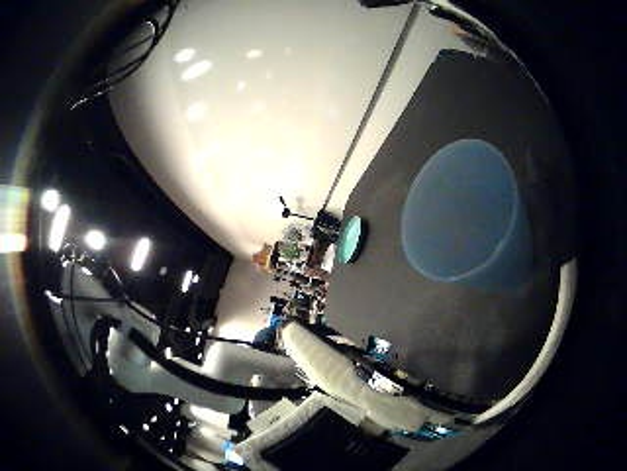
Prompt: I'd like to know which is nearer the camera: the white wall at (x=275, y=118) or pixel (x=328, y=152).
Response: The closer one is the white wall at (x=275, y=118).

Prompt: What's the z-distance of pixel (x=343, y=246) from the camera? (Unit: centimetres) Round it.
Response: I'd estimate 83cm.

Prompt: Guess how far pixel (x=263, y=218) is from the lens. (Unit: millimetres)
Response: That's 1925mm.

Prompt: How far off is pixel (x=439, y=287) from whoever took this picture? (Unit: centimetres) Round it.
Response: Somewhere near 20cm.

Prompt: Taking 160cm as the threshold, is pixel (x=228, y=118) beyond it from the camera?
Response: no

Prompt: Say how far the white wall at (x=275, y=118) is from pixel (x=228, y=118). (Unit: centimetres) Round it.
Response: roughly 35cm

